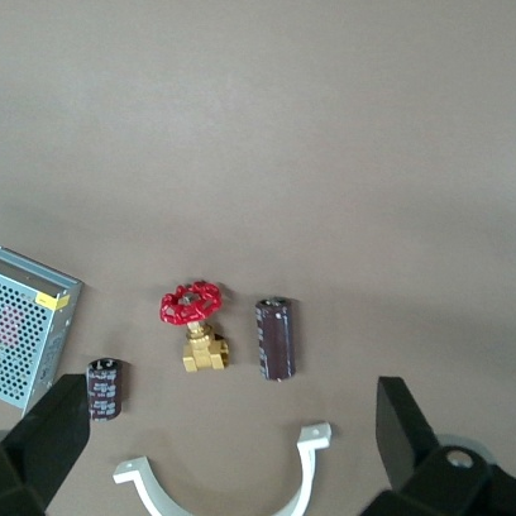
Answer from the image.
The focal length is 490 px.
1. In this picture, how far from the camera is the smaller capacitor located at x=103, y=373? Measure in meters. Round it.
Around 0.42 m
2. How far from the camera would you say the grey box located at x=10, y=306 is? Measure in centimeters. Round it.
Around 42 cm
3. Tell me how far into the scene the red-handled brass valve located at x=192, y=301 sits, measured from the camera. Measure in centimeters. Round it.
Around 39 cm
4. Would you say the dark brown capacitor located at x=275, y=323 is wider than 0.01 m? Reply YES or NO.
YES
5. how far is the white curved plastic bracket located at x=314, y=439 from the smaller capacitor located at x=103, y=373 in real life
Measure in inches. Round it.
Around 7 in
